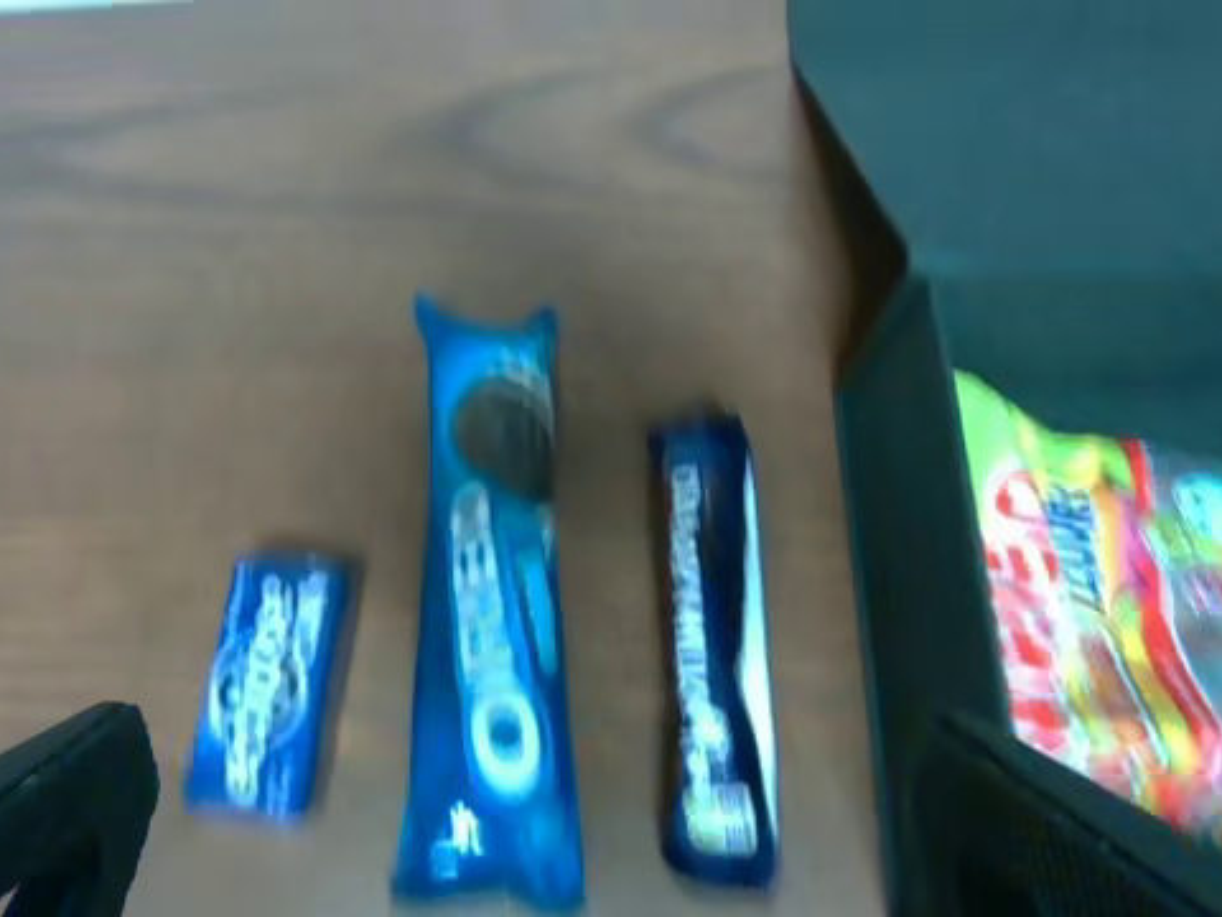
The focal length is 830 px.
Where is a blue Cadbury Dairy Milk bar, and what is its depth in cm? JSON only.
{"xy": [719, 836], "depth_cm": 23.0}
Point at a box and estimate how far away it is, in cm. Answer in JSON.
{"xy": [1075, 143], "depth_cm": 28.6}
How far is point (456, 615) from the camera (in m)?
0.242
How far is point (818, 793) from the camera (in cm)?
25.6
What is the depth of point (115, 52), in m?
0.390
